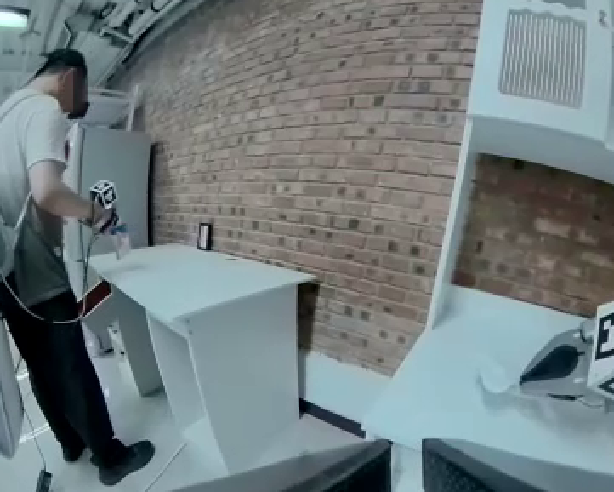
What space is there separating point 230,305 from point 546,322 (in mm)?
965

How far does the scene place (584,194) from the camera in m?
0.50

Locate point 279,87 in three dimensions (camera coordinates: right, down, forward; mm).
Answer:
(-155, -720, 1189)

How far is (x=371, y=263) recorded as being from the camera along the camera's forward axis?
953 millimetres

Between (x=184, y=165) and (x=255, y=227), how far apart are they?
30.17 inches

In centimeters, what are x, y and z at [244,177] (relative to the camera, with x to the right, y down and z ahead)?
(-31.2, -33.4, 134.5)

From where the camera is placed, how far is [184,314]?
667 millimetres

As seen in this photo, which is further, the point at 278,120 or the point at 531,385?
the point at 278,120

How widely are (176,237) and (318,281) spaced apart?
118.3cm

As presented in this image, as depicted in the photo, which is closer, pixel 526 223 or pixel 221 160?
pixel 526 223

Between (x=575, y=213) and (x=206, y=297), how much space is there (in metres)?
1.16

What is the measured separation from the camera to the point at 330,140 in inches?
40.73

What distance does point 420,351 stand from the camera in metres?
0.45

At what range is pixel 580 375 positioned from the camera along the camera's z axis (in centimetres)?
14.5

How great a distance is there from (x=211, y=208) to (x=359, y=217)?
91.5 centimetres

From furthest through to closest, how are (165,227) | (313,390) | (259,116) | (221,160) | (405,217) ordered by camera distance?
(165,227), (221,160), (259,116), (313,390), (405,217)

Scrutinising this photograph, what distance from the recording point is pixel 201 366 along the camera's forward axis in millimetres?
715

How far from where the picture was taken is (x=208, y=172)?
1.53 m

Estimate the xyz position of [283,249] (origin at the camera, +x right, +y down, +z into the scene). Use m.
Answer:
(-0.107, 0.014, 1.215)

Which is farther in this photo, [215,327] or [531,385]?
[215,327]

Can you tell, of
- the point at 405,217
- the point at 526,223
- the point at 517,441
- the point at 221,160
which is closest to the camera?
the point at 517,441

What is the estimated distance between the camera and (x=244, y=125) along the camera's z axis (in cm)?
133.5

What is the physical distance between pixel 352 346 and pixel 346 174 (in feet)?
2.30
